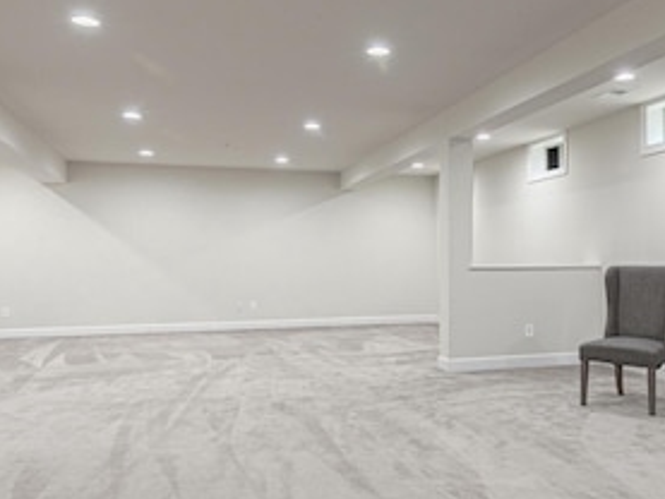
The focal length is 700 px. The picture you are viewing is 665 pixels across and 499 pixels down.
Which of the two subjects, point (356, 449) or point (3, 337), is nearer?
point (356, 449)

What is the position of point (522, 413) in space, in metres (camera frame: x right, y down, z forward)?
(1.32, 1.13, 4.70)

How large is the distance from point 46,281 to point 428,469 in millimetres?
8304

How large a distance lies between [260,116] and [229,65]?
1.77 metres

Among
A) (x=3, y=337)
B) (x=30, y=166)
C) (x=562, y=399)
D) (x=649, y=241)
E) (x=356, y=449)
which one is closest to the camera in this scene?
(x=356, y=449)

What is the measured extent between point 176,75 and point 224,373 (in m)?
2.77

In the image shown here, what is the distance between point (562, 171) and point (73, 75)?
5035mm

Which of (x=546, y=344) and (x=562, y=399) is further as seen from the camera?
(x=546, y=344)

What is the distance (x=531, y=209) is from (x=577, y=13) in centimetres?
473

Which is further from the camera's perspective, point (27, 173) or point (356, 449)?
point (27, 173)

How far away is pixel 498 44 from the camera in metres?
4.70

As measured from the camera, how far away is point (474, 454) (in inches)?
149

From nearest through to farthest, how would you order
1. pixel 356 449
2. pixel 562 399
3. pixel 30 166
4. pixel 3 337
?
pixel 356 449 → pixel 562 399 → pixel 30 166 → pixel 3 337

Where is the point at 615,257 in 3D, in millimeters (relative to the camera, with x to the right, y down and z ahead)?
(2861, 84, 6733)

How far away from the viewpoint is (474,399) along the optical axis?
17.2 feet

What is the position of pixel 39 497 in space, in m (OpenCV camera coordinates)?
(-1.29, 1.13, 3.41)

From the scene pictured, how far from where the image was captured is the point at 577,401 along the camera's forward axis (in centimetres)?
502

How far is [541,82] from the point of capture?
15.8ft

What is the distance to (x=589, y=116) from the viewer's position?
22.7 ft

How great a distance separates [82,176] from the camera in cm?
1070

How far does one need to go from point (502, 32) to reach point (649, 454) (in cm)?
273

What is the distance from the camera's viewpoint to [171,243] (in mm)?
10924

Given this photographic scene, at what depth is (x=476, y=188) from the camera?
1027 cm
